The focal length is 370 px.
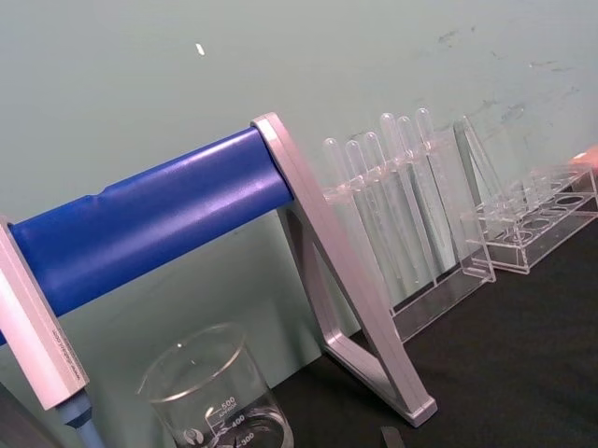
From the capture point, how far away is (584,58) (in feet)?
1.803

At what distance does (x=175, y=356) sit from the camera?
0.368 meters

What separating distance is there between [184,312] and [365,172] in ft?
0.842

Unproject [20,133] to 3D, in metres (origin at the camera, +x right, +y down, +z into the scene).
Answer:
(-0.242, -0.074, 0.315)

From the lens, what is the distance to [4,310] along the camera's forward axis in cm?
21.5

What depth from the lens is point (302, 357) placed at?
449 mm

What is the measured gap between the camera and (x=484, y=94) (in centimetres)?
47.8

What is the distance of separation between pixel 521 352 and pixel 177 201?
339 mm

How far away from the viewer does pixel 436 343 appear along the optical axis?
0.391 m

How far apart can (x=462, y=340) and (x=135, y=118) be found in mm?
394

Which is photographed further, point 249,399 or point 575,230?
point 575,230

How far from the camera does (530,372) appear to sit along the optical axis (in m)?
0.326

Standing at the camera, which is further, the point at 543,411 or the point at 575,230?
the point at 575,230

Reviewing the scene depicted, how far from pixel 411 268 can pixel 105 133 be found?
0.382m

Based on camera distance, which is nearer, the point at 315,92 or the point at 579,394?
the point at 579,394

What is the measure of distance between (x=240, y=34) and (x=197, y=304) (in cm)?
28.1

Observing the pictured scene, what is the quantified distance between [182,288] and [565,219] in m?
0.508

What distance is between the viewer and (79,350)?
14.32 inches

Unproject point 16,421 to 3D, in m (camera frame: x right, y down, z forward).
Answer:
(-0.210, 0.150, 0.271)

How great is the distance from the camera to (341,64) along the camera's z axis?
40.4 cm

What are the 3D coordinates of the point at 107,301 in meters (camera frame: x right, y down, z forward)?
(-0.193, 0.083, 0.366)
